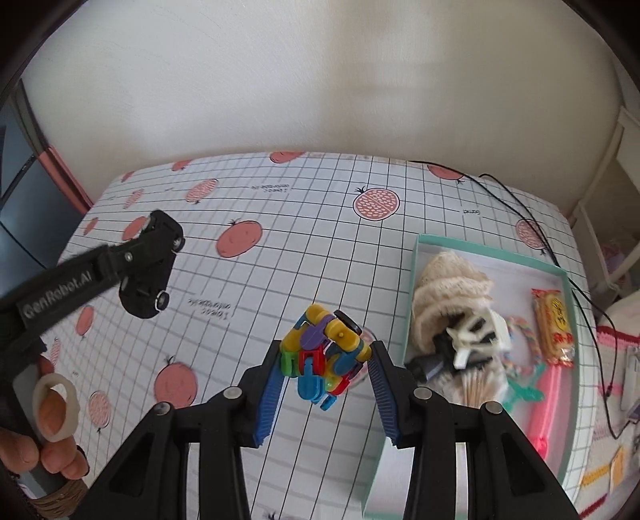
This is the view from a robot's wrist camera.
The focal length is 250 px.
The vector from the multicoloured block toy at pixel 322,356 to the teal box at pixel 492,250 has a length of 10 inches.
The picture puts the multicoloured block toy at pixel 322,356 at a depth of 4 inches.
A string stretched from point 499,115 to the tabletop at pixel 320,224 would measure 15 inches.
The estimated depth of the teal box at pixel 492,250 from the camera is 10 inches.
The depth gap between point 462,195 and the farther point 196,207 is 2 inches.
